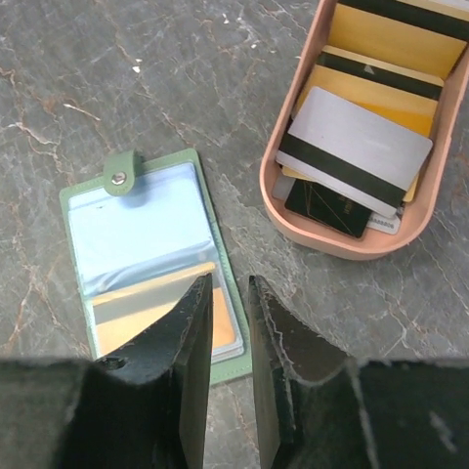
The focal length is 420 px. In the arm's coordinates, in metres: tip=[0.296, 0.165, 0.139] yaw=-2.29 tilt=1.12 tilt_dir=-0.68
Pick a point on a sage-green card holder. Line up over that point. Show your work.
Sage-green card holder: at (140, 217)
Going straight down, the gripper lands at: (246, 308)
Gap right in the image ≈ -0.072 m
Gap up in the image ≈ 0.061 m
Image right, in the arm's axes = (cos(yaw), sin(yaw)) = (cos(-2.29), sin(-2.29)) = (-0.659, -0.752)
Image up, in the arm's axes = (-sin(yaw), cos(yaw)) = (0.752, -0.659)
Move = gap right * image right + gap up * image up = -0.072 * (-0.659, -0.752) + 0.061 * (0.752, -0.659) = (0.093, 0.014) m
Goal = tip + move = (0.296, 0.165) + (0.093, 0.014) = (0.389, 0.179) m
Distance to move = sqrt(0.093^2 + 0.014^2) = 0.094 m
Lined up before the move (within 0.02 m)? 0.094 >= 0.02, so no
